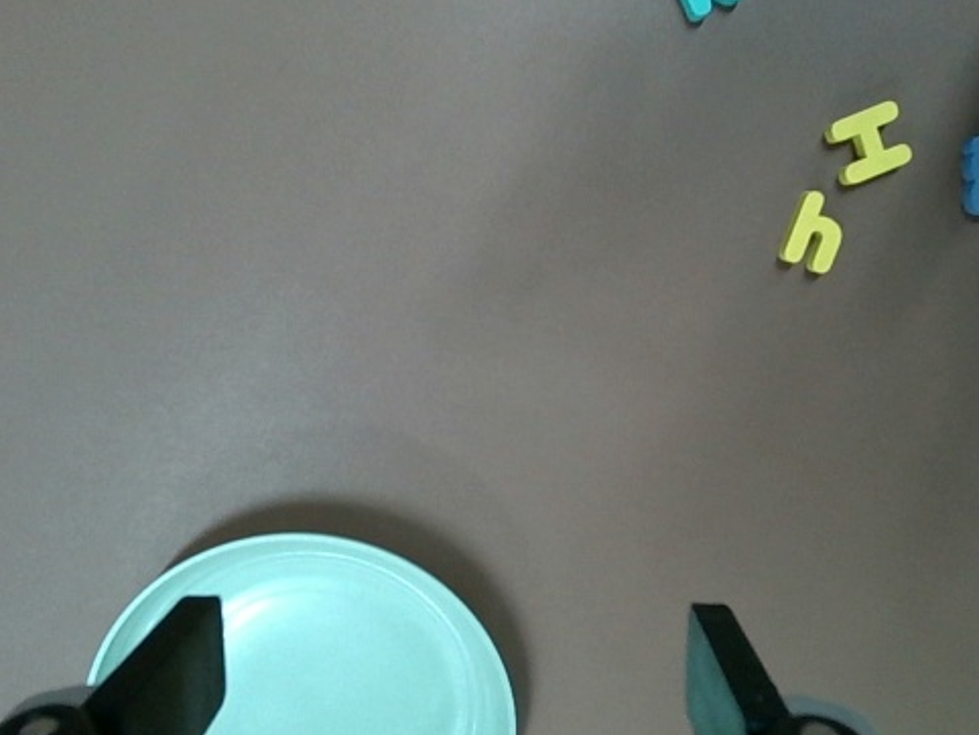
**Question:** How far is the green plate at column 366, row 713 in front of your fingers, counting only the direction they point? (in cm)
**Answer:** 21.0

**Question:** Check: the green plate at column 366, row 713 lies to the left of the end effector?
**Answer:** Yep

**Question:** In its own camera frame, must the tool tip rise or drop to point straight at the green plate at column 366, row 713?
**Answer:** down

